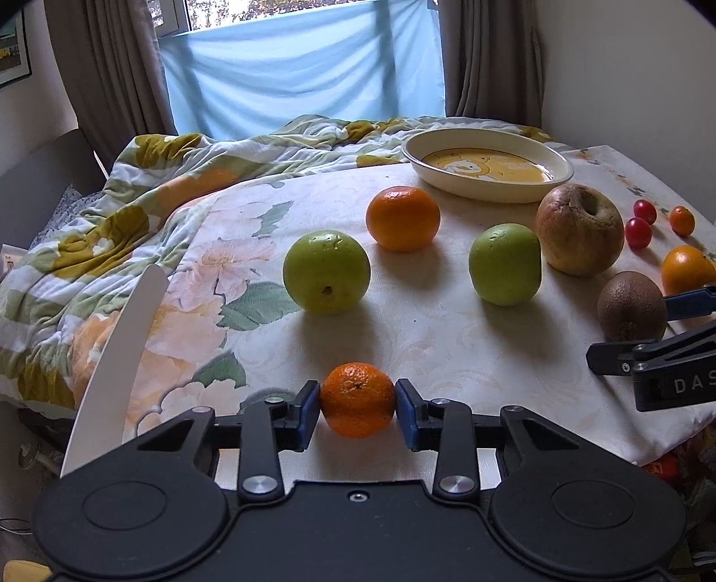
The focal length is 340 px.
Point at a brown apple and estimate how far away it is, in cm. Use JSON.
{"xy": [577, 223], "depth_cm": 17.8}
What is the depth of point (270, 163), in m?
0.856
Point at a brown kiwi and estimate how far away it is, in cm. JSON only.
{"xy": [630, 304], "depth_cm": 14.4}
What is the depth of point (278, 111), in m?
1.307
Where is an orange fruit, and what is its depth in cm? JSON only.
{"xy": [356, 392], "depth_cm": 13.4}
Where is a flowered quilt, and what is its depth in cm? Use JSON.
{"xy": [150, 176], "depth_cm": 84.3}
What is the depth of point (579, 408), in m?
0.143
